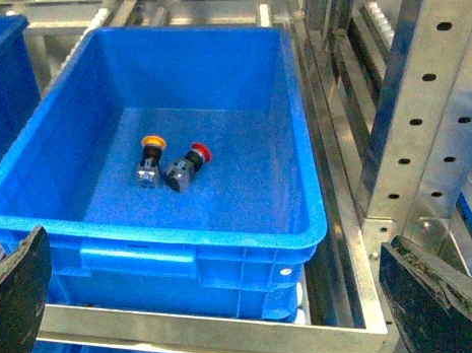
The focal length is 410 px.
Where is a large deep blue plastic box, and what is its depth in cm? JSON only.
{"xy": [221, 250], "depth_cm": 34.4}
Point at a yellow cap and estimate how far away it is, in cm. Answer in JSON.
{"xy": [157, 141], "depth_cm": 64.7}
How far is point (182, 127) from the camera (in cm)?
72.7
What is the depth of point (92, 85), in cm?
66.4
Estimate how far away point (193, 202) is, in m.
0.587
